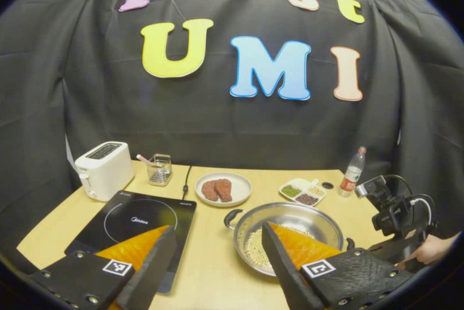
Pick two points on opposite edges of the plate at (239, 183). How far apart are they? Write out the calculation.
Real size ≈ 22.4 cm
Edges: (195, 189), (251, 189)
Apparent size = 251 - 195 = 56 px
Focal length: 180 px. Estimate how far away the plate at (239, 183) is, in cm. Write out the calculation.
Distance from the camera = focal length · real size / apparent size = 180 · 22.4 / 56 = 72.0 cm
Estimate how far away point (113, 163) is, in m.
0.58
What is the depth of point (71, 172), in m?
0.80
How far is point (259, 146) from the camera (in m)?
0.88
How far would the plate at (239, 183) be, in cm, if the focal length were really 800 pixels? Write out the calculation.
Distance from the camera = focal length · real size / apparent size = 800 · 22.4 / 56 = 320.0 cm
